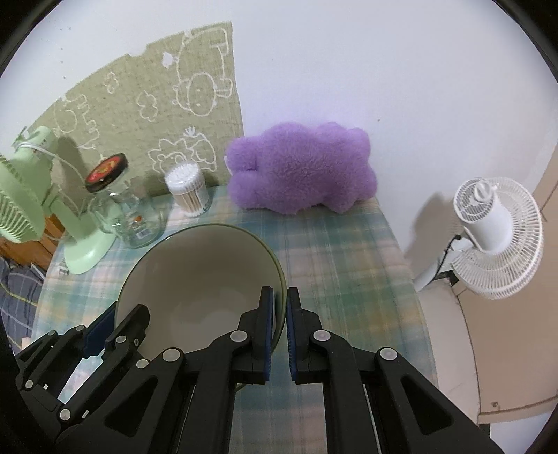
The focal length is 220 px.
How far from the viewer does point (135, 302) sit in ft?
0.436

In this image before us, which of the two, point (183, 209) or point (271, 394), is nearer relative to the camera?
point (271, 394)

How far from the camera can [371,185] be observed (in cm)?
29.8

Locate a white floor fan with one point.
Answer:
(495, 237)

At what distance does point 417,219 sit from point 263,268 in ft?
1.818

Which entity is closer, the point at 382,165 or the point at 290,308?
the point at 290,308

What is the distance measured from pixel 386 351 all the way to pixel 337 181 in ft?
0.822

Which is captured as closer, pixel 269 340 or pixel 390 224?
pixel 269 340

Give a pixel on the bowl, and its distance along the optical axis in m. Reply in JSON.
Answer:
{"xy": [202, 272], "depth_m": 0.169}

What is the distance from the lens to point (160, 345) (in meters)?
0.131

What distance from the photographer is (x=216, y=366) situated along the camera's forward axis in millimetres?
61

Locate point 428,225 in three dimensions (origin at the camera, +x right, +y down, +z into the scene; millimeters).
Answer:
(458, -40, 533)

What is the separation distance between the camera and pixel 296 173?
0.894 ft

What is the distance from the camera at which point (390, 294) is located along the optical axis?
0.235m

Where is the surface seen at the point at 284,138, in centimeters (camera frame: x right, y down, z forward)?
(0.9, -13.6, 26.9)

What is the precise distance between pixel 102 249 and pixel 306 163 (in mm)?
373

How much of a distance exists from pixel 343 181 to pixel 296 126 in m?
0.101

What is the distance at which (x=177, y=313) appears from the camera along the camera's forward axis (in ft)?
0.519

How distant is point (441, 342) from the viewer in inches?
30.22
